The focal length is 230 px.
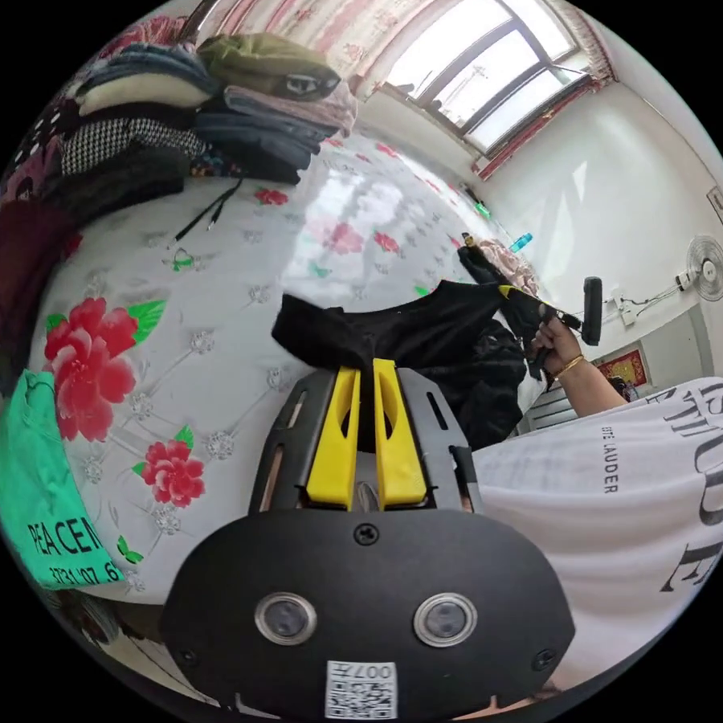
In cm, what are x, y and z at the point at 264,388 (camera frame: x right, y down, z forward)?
(-11.9, 3.3, 26.2)

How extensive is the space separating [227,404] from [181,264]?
0.731ft

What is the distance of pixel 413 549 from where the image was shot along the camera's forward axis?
4.2cm

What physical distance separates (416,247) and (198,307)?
567 mm

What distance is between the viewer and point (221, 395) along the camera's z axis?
0.23m

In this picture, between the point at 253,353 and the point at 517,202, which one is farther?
the point at 517,202

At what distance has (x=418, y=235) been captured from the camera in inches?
24.66

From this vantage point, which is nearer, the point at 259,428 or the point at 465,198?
the point at 259,428

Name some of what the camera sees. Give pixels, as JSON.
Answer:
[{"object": "black long sleeve", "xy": [434, 328]}, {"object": "green T-shirt", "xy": [39, 481]}]

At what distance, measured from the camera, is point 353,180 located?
1.964 ft

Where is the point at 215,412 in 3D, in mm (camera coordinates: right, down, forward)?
(-166, 58, 223)

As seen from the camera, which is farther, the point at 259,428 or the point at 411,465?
the point at 259,428

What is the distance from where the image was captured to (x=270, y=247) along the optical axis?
0.34 meters

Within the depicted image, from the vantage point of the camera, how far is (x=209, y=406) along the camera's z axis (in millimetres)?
222

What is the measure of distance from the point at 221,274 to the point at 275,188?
29.9 centimetres

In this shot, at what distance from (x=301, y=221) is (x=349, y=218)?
13.9 cm

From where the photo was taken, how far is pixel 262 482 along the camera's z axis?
63 millimetres

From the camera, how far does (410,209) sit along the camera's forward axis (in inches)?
27.57
